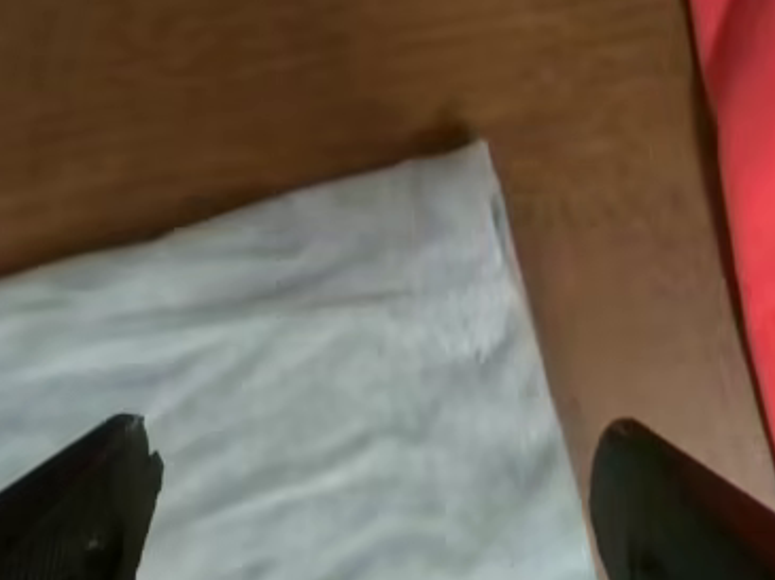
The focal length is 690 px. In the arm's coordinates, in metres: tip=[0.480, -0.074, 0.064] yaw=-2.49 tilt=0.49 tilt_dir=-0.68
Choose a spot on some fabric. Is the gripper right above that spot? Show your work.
Fabric: at (308, 332)
Where the gripper would land: (409, 359)
Error right in the image: about -0.024 m
Error up in the image: about 0.006 m
Image right, in the arm's axes = (cos(yaw), sin(yaw)) = (cos(-2.49), sin(-2.49)) = (-0.795, -0.606)
Image up, in the arm's axes = (-sin(yaw), cos(yaw)) = (0.606, -0.795)
Move = error right * image right + error up * image up = -0.024 * (-0.795, -0.606) + 0.006 * (0.606, -0.795) = (0.023, 0.010) m
New position = tip + move = (0.480, -0.074) + (0.023, 0.010) = (0.503, -0.064) m
Distance to move = sqrt(0.023^2 + 0.010^2) = 0.025 m
Lined up (within 0.02 m)? 0.025 >= 0.02, so no
